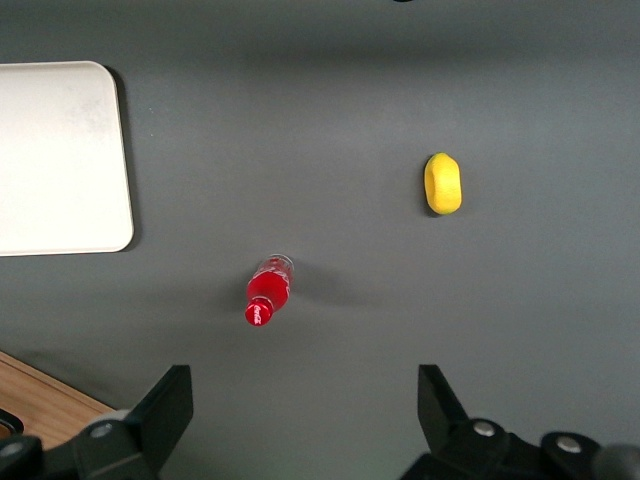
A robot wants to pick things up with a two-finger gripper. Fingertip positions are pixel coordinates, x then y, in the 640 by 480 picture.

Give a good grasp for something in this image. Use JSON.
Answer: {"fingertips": [[416, 189], [465, 177]]}

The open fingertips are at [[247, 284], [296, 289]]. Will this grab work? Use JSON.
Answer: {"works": false, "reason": "slips"}

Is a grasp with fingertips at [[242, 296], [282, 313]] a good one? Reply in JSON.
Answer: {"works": true}

